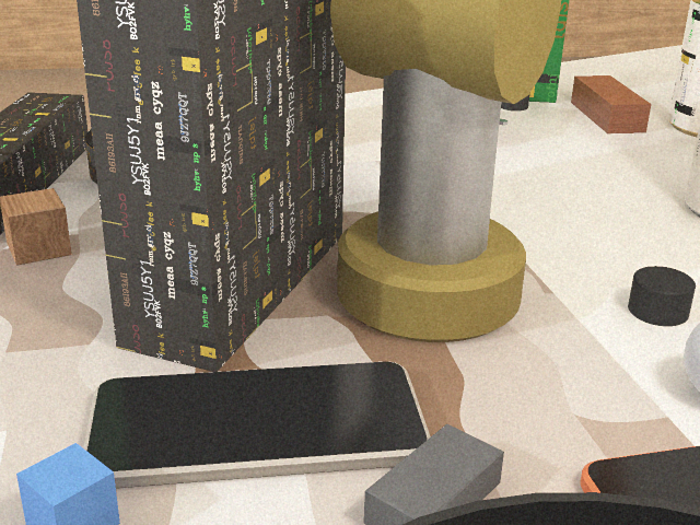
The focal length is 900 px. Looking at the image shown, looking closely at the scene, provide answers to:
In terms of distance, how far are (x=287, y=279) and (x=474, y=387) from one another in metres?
0.124

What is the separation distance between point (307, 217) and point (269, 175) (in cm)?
6.3

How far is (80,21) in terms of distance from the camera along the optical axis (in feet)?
1.206

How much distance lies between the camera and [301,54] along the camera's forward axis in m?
0.448

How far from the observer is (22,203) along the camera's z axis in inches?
20.33

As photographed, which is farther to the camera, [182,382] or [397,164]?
[397,164]

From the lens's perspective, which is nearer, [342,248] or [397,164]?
[397,164]

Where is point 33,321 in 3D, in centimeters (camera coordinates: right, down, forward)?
(-16.3, 3.0, 46.2)

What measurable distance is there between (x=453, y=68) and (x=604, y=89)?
428 millimetres

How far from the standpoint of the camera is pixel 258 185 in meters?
0.429

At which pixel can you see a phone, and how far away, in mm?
(254, 422), 377 mm

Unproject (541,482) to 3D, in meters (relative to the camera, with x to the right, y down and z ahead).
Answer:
(0.077, 0.088, 0.359)

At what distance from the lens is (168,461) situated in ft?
1.161

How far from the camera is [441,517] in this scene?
0.678ft

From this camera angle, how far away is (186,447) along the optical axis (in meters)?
0.361

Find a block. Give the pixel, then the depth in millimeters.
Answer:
[610,104], 741 millimeters

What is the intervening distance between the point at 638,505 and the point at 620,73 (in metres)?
0.782

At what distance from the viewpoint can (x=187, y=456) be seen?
356mm

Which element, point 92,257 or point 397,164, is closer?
point 397,164
